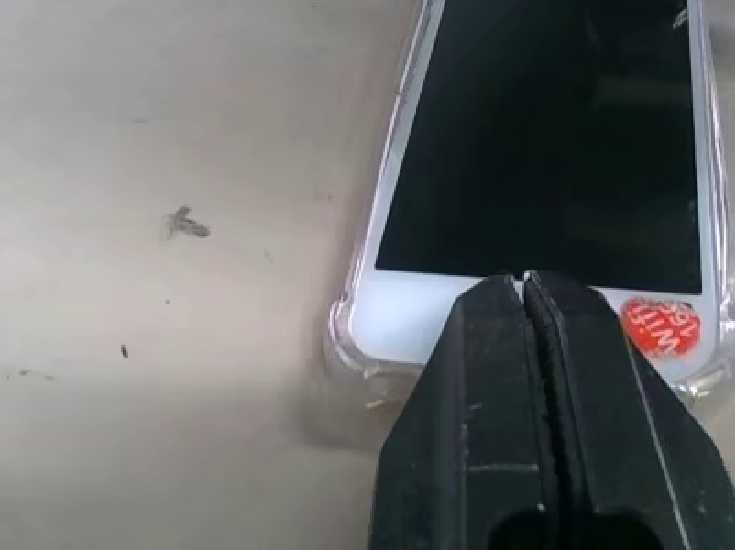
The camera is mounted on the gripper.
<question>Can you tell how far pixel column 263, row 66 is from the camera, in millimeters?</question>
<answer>153 mm.</answer>
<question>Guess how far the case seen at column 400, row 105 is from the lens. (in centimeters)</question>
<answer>13.6 cm.</answer>
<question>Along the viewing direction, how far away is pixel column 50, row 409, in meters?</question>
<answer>0.115 m.</answer>
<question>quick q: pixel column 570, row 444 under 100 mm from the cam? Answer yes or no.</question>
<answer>Yes.</answer>
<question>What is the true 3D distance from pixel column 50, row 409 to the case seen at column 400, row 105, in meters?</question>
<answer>0.078 m.</answer>
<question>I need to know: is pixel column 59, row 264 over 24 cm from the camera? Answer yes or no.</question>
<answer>No.</answer>
